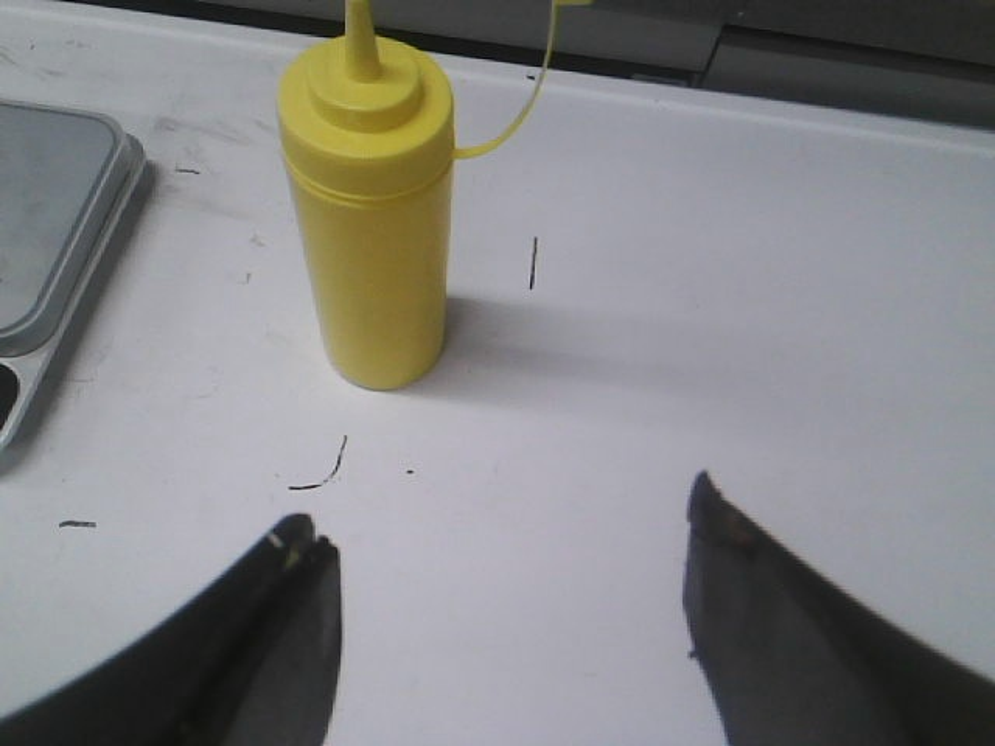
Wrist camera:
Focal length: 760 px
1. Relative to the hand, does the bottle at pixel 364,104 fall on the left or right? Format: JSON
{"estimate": "left"}
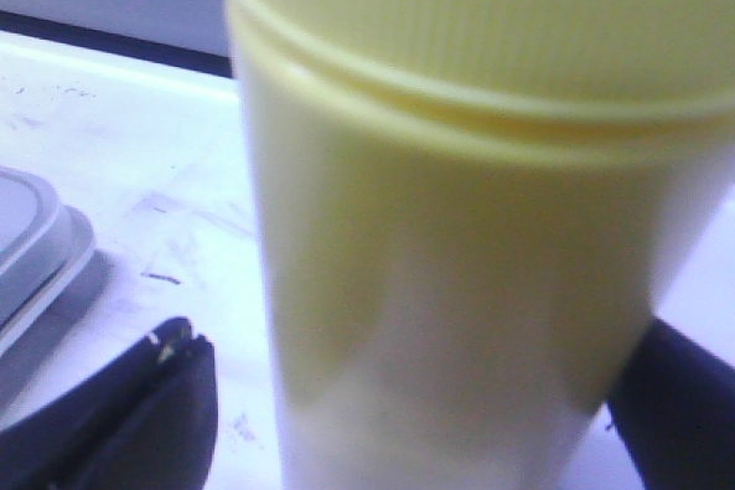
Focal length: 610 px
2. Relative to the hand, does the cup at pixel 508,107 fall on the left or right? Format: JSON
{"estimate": "right"}
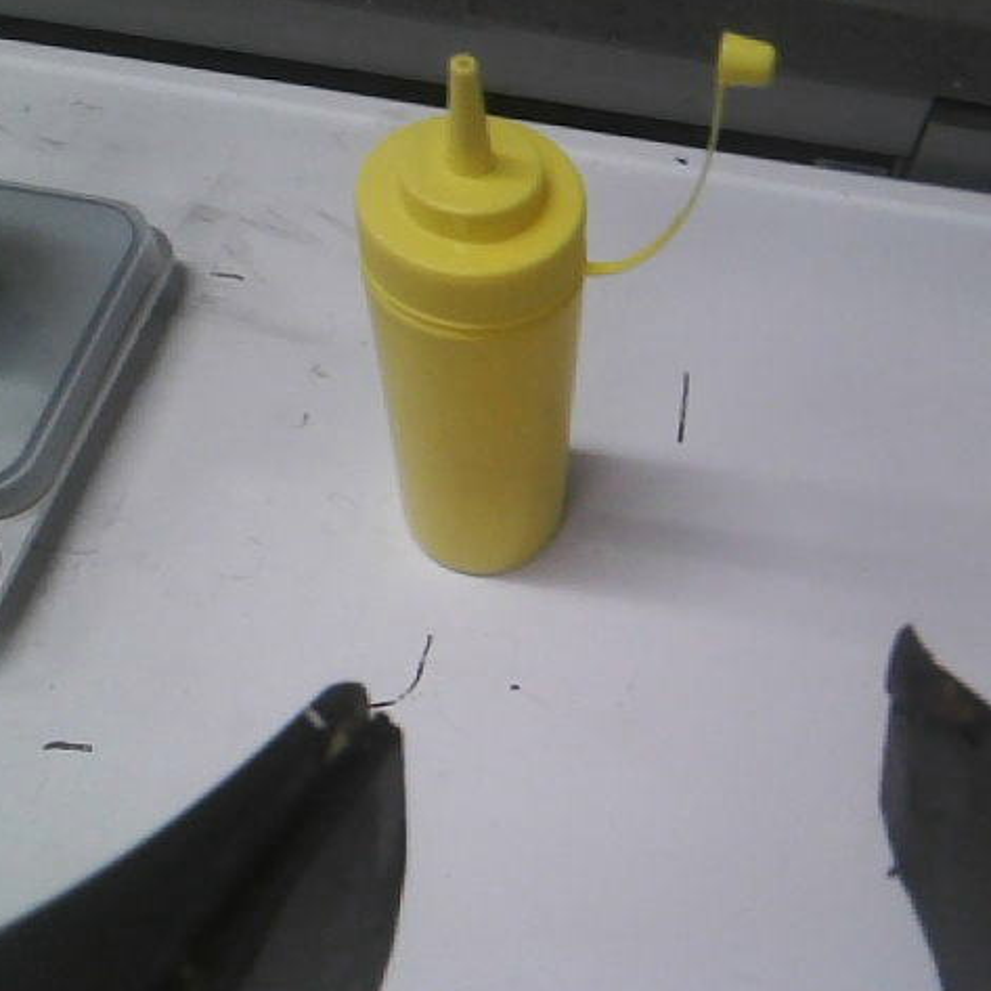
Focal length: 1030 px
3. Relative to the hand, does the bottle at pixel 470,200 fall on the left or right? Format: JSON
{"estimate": "left"}
